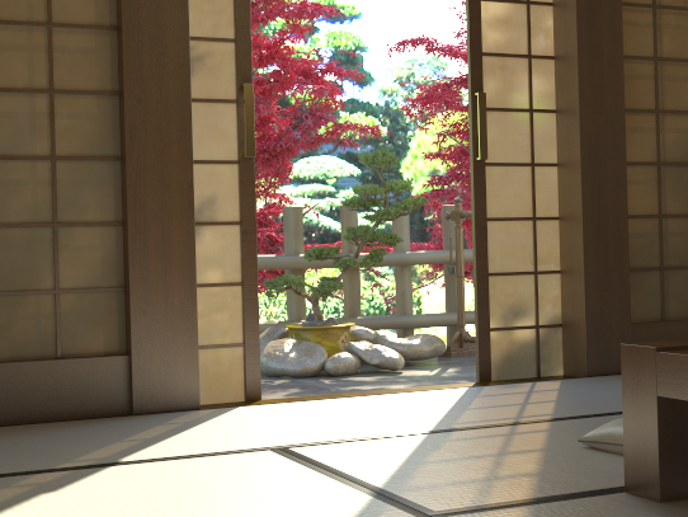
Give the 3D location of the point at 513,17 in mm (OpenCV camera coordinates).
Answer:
(780, -1109, 5153)

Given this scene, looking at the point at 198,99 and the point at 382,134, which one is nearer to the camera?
the point at 198,99

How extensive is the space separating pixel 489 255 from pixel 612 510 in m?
2.69

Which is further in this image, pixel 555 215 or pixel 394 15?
pixel 394 15

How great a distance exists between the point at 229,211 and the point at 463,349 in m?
3.19

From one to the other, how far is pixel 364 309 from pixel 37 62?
7.47 metres

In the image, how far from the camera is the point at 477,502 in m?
2.58

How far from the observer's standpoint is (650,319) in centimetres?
530

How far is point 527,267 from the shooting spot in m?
5.17

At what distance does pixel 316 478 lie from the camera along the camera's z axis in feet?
9.60

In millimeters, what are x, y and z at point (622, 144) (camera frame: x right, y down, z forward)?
(1280, -525, 5137)

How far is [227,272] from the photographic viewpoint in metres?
4.62

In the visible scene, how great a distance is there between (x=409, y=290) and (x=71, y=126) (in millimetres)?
3886

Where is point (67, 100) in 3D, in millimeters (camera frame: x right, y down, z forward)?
(-1040, -594, 4269)

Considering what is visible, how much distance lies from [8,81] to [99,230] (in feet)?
2.10

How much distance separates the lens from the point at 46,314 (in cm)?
423

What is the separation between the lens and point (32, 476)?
3072 millimetres

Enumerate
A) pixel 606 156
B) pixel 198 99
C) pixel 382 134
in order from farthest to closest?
pixel 382 134 → pixel 606 156 → pixel 198 99

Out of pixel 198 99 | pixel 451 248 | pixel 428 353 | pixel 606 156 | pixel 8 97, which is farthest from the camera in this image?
pixel 451 248

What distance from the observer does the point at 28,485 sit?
2.95 metres

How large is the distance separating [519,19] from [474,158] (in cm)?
70

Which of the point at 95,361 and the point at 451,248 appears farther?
the point at 451,248

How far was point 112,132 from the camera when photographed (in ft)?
14.2
